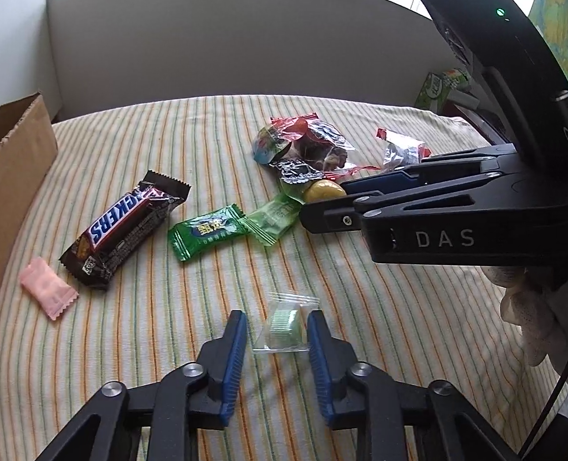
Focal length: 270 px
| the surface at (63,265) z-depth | 12.1 cm. |
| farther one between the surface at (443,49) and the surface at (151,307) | The surface at (443,49). |
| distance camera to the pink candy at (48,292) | 10.5 cm. |
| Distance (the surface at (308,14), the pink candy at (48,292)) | 73.6 cm. |
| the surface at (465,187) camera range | 8.0 cm. |
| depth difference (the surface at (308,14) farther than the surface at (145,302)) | 40.1 cm. |
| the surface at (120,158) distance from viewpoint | 18.3 cm. |
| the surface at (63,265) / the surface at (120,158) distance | 9.9 cm. |
